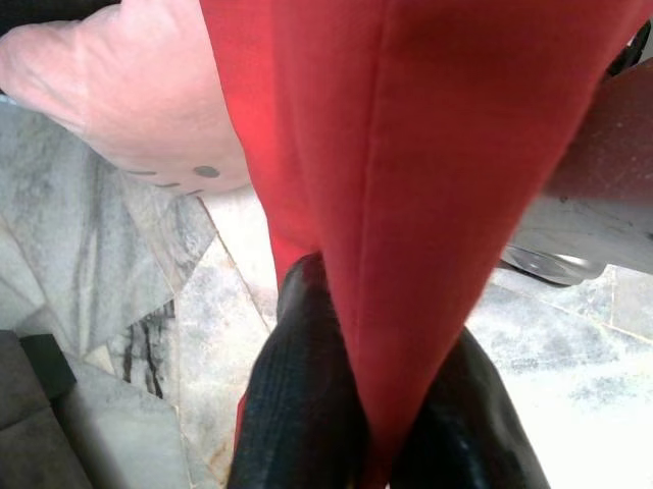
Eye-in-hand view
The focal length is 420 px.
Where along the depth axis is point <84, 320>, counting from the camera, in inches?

The depth is 33.5in.

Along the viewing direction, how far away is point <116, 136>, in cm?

Somewhere near 48.5cm.

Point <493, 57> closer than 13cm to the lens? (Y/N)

Y

